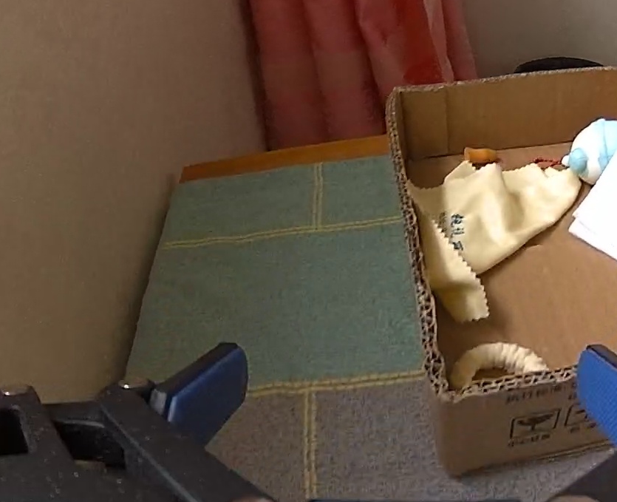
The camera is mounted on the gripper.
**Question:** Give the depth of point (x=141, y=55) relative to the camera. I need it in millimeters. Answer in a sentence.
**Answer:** Point (x=141, y=55) is at a depth of 411 mm.

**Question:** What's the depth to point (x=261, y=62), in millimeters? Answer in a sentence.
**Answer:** Along the camera's viewing axis, point (x=261, y=62) is 781 mm out.

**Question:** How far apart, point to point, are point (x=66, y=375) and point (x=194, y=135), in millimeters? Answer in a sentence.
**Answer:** The distance of point (x=66, y=375) from point (x=194, y=135) is about 314 mm.

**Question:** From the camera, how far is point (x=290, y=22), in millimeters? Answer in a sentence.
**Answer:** Point (x=290, y=22) appears at a camera distance of 741 mm.

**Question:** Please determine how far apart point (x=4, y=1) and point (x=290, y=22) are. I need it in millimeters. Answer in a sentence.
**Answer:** Going straight from point (x=4, y=1) to point (x=290, y=22) covers 561 mm.

